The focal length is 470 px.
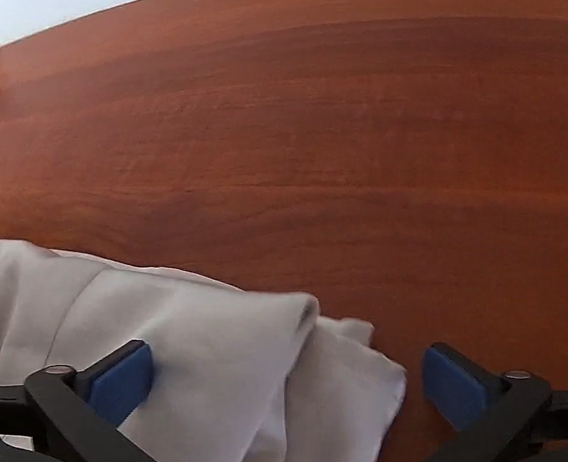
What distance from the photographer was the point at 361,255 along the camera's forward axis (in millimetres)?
203

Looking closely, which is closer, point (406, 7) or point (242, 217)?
point (242, 217)

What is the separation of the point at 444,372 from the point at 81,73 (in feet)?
1.288

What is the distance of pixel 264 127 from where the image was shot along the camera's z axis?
10.47 inches

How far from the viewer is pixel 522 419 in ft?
0.234

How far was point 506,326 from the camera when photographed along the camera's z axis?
167mm

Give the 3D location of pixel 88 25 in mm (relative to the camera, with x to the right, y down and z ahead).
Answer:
(-211, -222, 449)

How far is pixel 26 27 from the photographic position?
50.2 cm

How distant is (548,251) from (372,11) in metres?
0.211

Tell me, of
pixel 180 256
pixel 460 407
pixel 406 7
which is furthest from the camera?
pixel 406 7

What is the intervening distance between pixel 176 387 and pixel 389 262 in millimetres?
106

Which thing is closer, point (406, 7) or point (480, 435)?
point (480, 435)

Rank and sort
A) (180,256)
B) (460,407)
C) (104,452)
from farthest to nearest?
(180,256), (460,407), (104,452)

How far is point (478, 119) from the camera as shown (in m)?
0.225

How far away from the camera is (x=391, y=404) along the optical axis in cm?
14.4

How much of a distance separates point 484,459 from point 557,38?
275 mm

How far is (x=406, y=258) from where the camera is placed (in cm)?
19.6

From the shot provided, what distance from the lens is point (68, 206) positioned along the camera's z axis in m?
0.283

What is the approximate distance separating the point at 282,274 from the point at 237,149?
0.088 m

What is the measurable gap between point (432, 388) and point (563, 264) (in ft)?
0.301

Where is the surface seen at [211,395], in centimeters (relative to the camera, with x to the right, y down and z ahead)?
(-2.0, 4.5, 12.5)

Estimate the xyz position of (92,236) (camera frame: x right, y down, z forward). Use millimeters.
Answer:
(-110, 3, 259)

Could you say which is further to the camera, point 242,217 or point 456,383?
point 242,217
